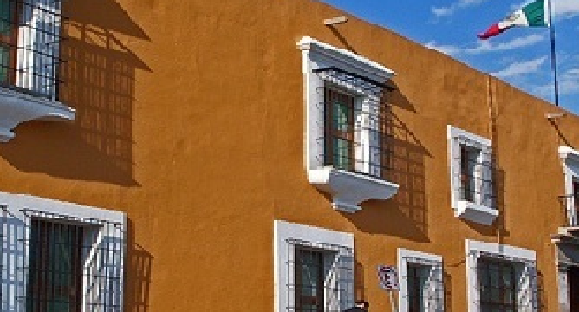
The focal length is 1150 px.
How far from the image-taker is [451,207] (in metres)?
17.6

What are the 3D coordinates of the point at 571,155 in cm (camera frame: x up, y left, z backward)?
(2, -516, -2110)

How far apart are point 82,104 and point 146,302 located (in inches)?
87.2

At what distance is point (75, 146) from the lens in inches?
460

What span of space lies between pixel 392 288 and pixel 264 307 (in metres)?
1.78

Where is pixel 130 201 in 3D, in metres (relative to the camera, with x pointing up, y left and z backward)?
(-0.49, 1.69, -12.23)

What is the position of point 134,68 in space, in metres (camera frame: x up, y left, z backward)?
(0.95, 1.69, -12.50)

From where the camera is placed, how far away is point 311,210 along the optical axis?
14.8m

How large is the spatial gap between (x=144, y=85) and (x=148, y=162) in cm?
84

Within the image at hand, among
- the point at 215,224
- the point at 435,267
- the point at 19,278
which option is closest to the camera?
the point at 19,278

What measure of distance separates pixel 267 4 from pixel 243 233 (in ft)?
10.1

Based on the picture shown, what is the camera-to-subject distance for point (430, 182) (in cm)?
1727

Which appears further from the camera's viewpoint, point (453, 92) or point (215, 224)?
point (453, 92)

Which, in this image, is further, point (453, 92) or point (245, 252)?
point (453, 92)

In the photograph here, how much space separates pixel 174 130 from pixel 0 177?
2.48 metres

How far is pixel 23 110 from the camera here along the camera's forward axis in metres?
11.0

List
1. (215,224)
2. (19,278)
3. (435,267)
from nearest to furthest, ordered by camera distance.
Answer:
(19,278) < (215,224) < (435,267)

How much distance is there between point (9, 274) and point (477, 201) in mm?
9388

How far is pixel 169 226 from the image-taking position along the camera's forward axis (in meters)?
12.7

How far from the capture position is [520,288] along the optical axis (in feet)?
63.1

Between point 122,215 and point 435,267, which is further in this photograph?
point 435,267

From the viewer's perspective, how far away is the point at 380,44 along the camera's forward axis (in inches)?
662

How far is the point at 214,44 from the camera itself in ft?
45.0
